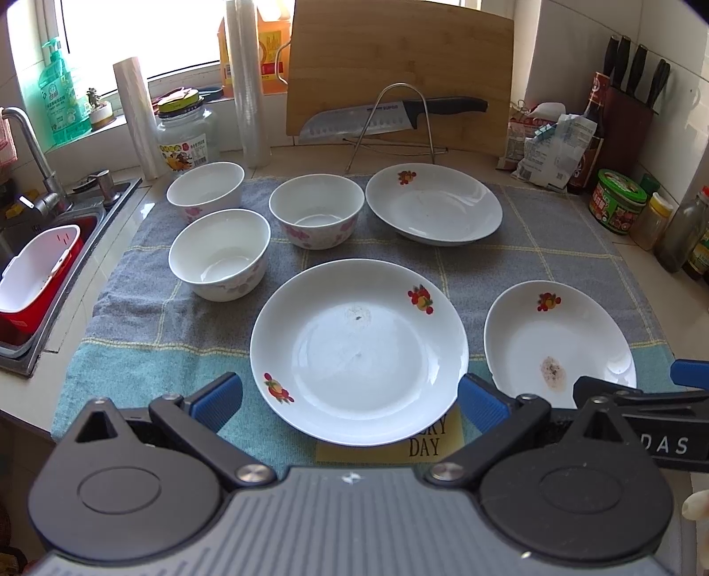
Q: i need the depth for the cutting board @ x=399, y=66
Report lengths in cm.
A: Roughly 40.8 cm.
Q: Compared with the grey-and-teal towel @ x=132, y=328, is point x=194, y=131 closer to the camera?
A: No.
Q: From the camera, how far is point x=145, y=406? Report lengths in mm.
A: Roughly 253 mm.
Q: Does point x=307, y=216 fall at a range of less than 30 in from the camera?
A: Yes.
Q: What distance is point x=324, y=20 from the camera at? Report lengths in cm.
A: Roughly 37.5 cm.
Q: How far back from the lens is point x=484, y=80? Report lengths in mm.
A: Roughly 402 mm.
